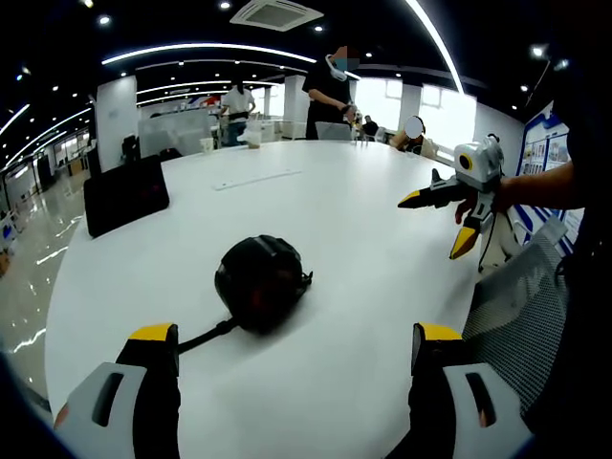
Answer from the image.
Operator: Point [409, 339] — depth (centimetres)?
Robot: about 18.5 centimeters
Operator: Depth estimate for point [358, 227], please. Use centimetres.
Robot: about 38.4 centimeters
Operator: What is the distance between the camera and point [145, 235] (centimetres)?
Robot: about 31.3 centimeters
